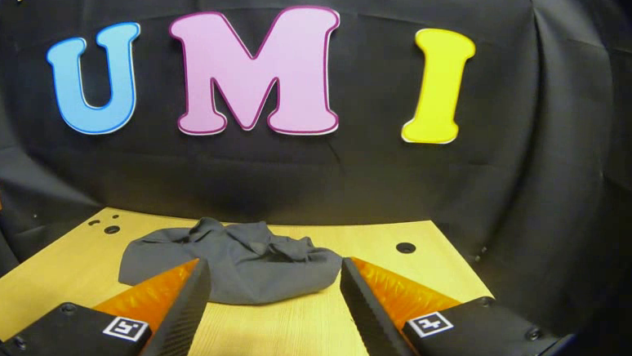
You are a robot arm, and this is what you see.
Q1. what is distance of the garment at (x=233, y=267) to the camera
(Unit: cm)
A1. about 54.7 cm

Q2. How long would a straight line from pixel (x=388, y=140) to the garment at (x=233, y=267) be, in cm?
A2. about 48.6 cm

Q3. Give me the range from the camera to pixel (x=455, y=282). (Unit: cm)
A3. about 52.2 cm

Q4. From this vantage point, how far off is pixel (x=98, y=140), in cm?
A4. about 52.5 cm

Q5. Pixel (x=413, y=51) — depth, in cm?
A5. about 49.0 cm

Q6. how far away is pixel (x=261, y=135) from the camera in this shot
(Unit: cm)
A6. about 56.8 cm

